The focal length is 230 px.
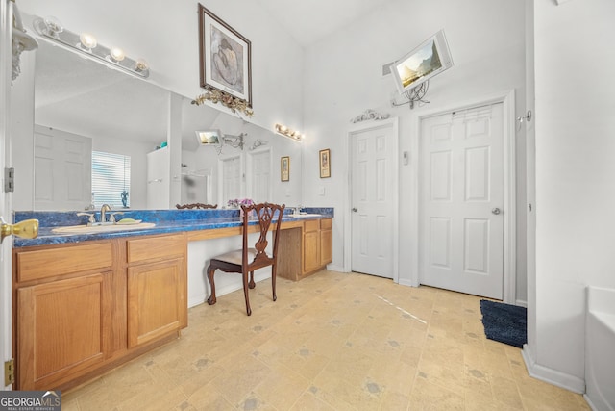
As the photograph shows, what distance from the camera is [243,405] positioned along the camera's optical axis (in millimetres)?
1078

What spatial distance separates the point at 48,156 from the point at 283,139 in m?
2.37

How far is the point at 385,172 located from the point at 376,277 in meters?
1.35

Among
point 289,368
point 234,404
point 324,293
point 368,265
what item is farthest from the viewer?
point 368,265

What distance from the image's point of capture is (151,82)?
1919 millimetres

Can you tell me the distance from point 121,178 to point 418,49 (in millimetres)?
2769

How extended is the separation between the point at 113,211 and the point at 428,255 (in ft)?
9.97

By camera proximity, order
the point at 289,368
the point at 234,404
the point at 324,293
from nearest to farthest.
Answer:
the point at 234,404 < the point at 289,368 < the point at 324,293

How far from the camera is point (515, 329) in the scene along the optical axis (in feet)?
5.57

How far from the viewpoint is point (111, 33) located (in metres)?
1.70

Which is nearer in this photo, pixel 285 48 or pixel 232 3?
pixel 232 3

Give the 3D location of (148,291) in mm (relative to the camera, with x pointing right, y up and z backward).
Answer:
(-953, -513, -1379)

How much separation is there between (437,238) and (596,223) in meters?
1.48

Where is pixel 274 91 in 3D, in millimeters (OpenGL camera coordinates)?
(-456, 1558, -3162)

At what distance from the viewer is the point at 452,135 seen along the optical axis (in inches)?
98.7

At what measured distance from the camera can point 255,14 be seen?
111 inches

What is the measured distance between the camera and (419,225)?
268cm

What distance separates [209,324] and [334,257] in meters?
1.91

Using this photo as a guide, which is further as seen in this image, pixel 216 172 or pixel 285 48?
pixel 285 48

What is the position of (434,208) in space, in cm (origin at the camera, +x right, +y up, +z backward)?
(145, -3, -261)

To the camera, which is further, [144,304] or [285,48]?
[285,48]

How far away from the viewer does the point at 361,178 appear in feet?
10.3

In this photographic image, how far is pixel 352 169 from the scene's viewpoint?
3.21 metres
